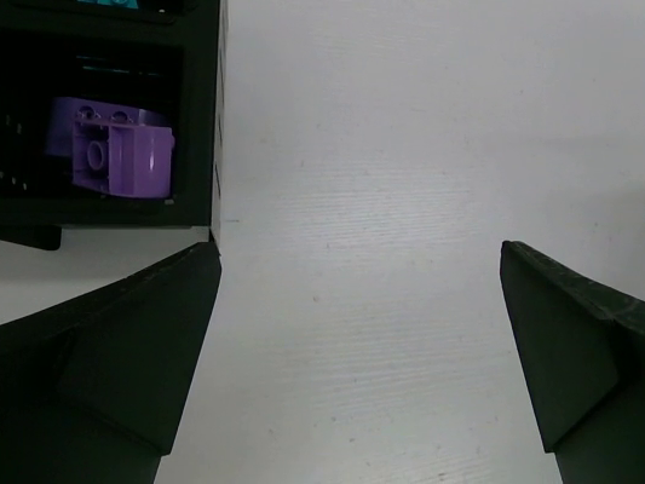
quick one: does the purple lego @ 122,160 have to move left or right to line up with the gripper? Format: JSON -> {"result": "right"}
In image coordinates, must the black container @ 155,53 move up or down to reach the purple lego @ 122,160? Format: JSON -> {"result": "down"}
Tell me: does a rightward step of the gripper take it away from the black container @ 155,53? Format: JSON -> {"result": true}
